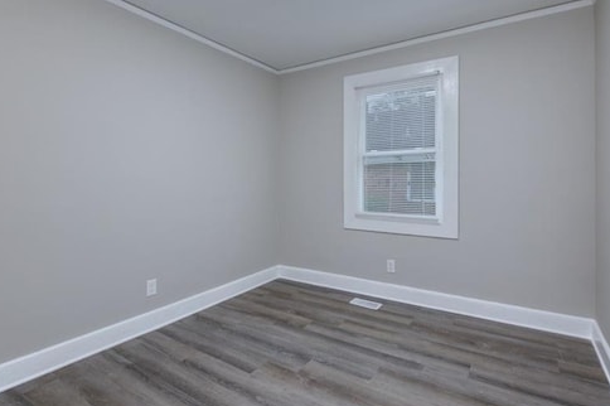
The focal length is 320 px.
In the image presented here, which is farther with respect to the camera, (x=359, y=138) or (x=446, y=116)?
(x=359, y=138)

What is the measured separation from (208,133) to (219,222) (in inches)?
34.9

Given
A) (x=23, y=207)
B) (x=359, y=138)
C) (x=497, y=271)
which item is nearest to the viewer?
(x=23, y=207)

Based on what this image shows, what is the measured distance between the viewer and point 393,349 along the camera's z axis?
2.27 metres

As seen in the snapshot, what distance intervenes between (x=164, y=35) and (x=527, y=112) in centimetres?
307

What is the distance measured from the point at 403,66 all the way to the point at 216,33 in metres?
1.78

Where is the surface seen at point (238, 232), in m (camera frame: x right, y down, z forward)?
(-0.69, 0.31, 3.47)

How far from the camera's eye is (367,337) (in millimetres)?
2459

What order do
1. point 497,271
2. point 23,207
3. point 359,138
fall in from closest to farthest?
1. point 23,207
2. point 497,271
3. point 359,138

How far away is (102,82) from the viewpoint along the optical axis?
2350mm

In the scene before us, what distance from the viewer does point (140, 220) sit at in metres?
2.62

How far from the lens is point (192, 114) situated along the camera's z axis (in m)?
2.93

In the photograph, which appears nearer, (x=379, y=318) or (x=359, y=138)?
(x=379, y=318)

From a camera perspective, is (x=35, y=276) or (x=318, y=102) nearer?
(x=35, y=276)

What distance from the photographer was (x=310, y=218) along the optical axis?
370 cm

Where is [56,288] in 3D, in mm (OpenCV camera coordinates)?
(-1598, 543, 2203)

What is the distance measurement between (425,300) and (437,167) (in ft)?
4.14

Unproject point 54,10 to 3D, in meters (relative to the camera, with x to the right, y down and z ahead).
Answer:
(-1.61, -1.25, 2.11)

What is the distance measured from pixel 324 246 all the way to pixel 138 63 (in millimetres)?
2455

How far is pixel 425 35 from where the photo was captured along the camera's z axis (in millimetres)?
2786

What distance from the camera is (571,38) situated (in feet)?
7.20

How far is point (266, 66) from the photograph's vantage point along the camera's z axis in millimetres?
3666

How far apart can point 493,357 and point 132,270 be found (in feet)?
8.89
